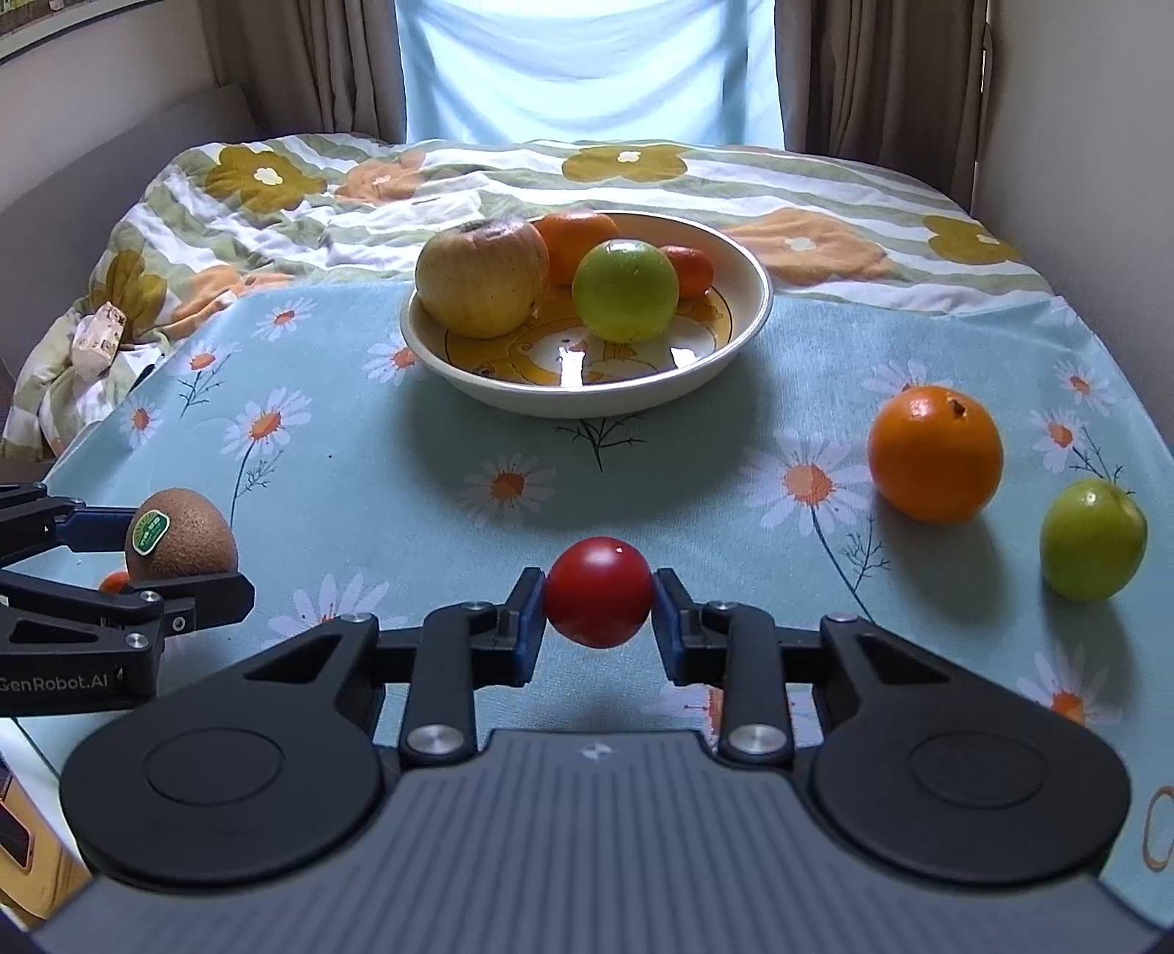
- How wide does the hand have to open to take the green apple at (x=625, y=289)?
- It measures about 5.3 centimetres.
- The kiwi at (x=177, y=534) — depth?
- About 14.9 centimetres.
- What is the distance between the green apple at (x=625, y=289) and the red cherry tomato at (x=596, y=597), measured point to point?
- Just about 16.7 centimetres.
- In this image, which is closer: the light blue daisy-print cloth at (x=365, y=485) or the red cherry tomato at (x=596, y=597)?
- The red cherry tomato is closest.
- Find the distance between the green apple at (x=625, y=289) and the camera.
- The green apple at (x=625, y=289) sits about 25.7 centimetres away.
